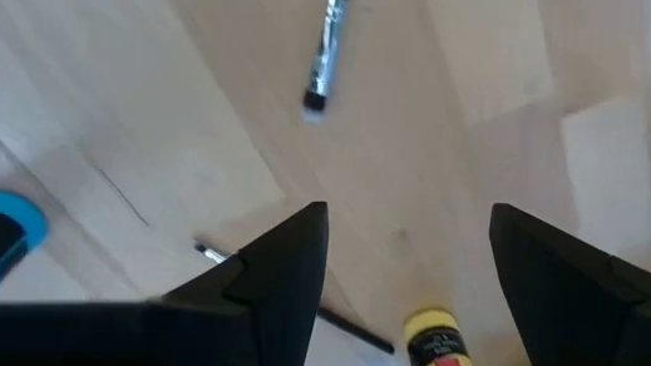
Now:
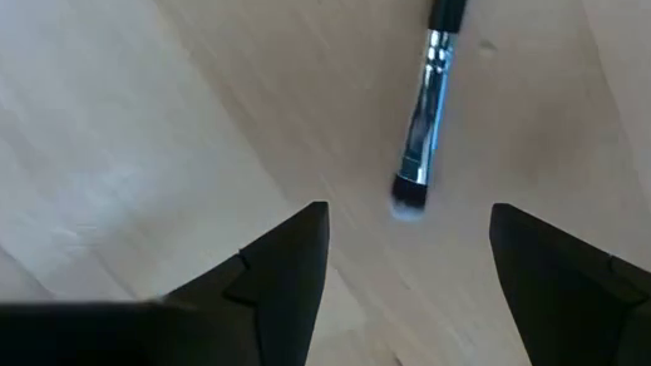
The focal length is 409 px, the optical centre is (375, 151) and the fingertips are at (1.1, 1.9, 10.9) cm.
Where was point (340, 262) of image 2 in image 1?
[263, 149]
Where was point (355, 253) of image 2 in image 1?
[276, 144]
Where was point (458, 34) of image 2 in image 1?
out of view
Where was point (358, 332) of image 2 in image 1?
[276, 206]
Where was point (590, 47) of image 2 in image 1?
[424, 6]
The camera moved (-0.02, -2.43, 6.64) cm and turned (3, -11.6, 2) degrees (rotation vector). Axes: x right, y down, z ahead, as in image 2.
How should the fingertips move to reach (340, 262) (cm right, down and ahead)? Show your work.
Match in image 1: (263, 149)
Lens distortion: small
With the camera's turn undone = (263, 149) rotated by (-3, 11.6, -2) degrees = (349, 173)
Disparity in y = 173 - 262 = -89 px
Pixels from centre = 173 - 151 = 22 px
Depth = (focal length * move down - pixels from centre * move ahead) / disparity = (409 * (-2.43) - 22 * 6.64) / (-89) = (-993.87 - 146.08) / (-89) = -1139.95 / (-89) = 12.8 cm
Right of the camera = (x - centre x) * depth / focal length = (340 - 375) * 12.8 / 409 = -1.1 cm
Down from the camera = (y - centre y) * depth / focal length = (262 - 151) * 12.8 / 409 = 3.5 cm
From the fingertips = (right, down, depth) - fingertips = (-1.1, 3.5, 12.8) - (1.1, 1.9, 10.9) = (-2.2, 1.6, 1.9) cm
If I closed now, would that point be between the fingertips? no
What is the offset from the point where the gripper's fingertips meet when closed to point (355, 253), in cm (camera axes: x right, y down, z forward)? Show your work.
Match in image 1: (276, 144)
Lens distortion: small
With the camera's turn undone = (276, 144) rotated by (-3, 11.6, -2) degrees = (361, 167)
Disparity in y = 167 - 253 = -86 px
Pixels from centre = 167 - 151 = 16 px
Depth = (focal length * move down - pixels from centre * move ahead) / disparity = (409 * (-2.43) - 16 * 6.64) / (-86) = (-993.87 - 106.24) / (-86) = -1100.11 / (-86) = 12.8 cm
Right of the camera = (x - centre x) * depth / focal length = (355 - 375) * 12.8 / 409 = -0.6 cm
Down from the camera = (y - centre y) * depth / focal length = (253 - 151) * 12.8 / 409 = 3.2 cm
From the fingertips = (right, down, depth) - fingertips = (-0.6, 3.2, 12.8) - (1.1, 1.9, 10.9) = (-1.7, 1.3, 1.9) cm
If I closed now, would that point be between the fingertips? no
